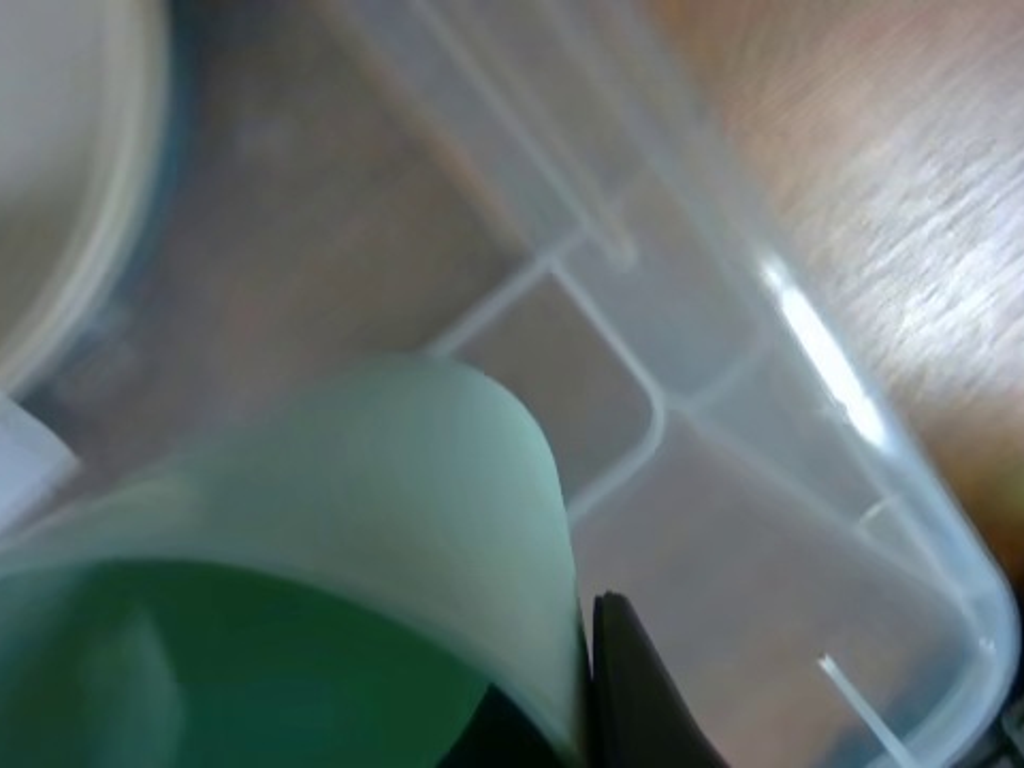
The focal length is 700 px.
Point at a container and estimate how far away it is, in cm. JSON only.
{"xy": [466, 199], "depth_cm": 21.0}
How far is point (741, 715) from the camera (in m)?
0.292
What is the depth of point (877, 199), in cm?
23.7
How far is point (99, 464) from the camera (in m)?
0.208
